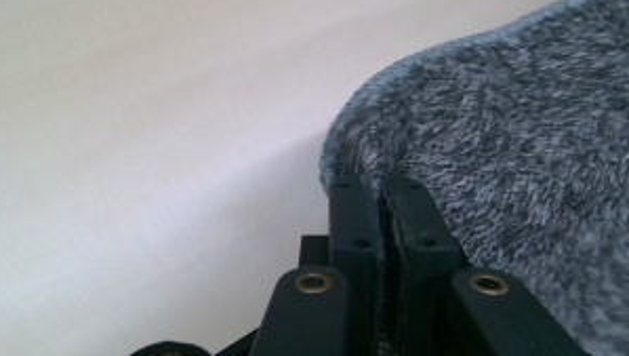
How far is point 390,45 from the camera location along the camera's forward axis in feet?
0.74

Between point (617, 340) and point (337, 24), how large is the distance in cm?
18.1

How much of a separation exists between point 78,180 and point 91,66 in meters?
0.06

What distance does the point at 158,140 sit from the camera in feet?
0.62

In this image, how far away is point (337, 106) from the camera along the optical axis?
204 millimetres

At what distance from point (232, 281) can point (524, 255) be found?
107mm

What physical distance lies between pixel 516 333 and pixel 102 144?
0.565 feet

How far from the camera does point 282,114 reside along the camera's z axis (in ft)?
0.66

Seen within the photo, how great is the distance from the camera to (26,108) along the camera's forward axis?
19.2cm

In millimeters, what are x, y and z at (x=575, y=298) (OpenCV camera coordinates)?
(98, 45, 165)

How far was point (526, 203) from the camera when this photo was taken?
6.51 inches

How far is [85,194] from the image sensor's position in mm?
176

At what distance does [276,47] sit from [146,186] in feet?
0.29

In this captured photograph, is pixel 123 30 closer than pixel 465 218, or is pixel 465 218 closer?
pixel 465 218

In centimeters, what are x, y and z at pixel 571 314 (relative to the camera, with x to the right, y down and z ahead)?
(9.4, 5.0, 16.1)

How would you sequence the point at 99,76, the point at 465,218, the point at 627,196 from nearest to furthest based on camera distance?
the point at 465,218 < the point at 627,196 < the point at 99,76

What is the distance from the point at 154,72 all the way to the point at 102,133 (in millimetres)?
36

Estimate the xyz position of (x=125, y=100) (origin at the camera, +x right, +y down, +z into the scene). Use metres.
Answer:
(-0.080, -0.033, 0.197)

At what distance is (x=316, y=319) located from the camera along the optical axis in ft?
0.21

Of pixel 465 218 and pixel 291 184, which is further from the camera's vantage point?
pixel 291 184

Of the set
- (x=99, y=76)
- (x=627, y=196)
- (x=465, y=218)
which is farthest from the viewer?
(x=99, y=76)

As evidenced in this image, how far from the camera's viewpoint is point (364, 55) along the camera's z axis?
0.720 feet
